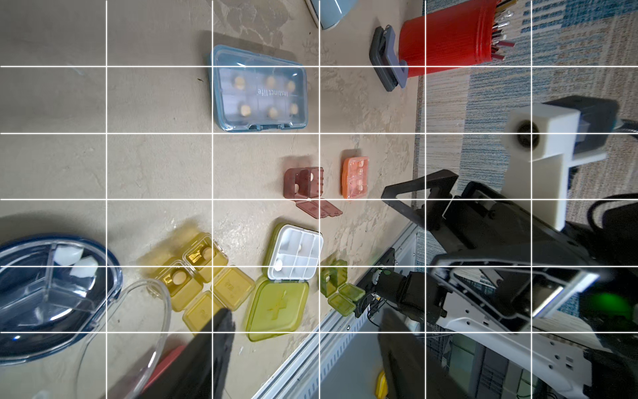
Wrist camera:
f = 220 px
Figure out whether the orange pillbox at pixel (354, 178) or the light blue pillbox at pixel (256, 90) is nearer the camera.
light blue pillbox
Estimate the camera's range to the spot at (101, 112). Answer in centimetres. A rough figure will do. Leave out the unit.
15
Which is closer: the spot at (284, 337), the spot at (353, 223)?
spot at (284, 337)
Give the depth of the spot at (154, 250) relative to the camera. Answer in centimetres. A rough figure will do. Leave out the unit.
18
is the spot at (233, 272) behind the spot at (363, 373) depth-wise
No.
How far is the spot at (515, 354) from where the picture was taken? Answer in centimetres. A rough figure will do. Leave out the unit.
38
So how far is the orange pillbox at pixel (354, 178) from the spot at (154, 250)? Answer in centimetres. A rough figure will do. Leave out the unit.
29
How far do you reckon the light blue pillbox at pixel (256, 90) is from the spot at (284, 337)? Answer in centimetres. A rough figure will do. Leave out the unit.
31
